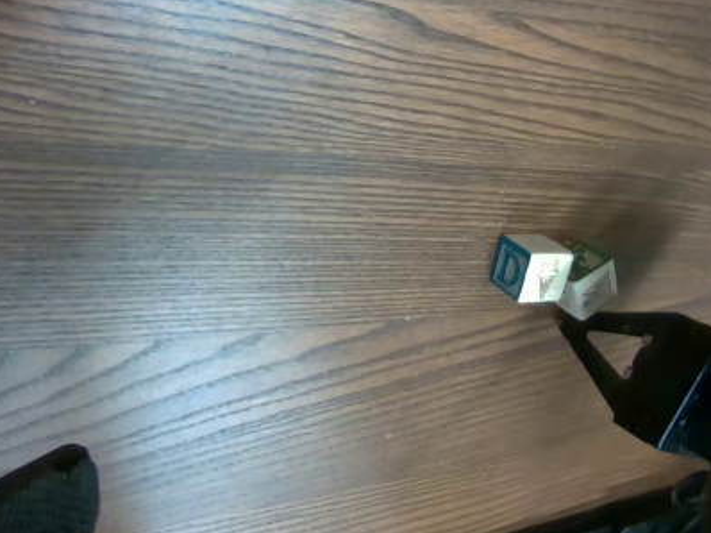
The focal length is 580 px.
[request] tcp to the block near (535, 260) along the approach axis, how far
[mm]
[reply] 209 millimeters
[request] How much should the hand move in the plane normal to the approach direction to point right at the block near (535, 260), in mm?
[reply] right 76 millimeters, down 57 millimeters
